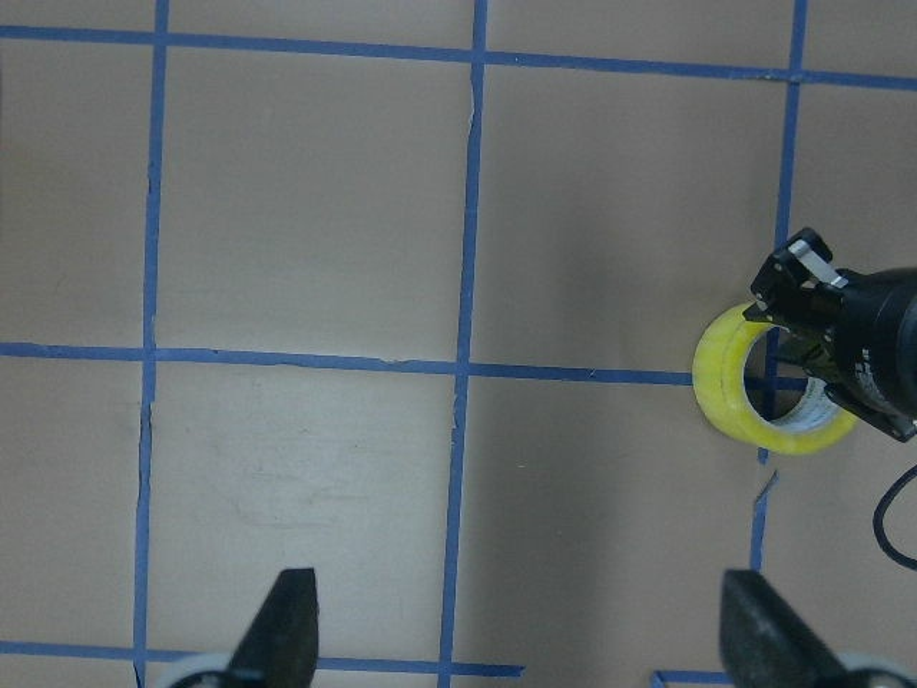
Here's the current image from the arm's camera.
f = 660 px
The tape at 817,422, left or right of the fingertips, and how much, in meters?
right: 0.245
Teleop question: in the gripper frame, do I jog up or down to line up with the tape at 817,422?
down
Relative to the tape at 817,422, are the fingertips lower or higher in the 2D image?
lower
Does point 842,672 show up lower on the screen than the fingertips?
yes
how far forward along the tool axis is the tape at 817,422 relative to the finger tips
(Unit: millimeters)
319
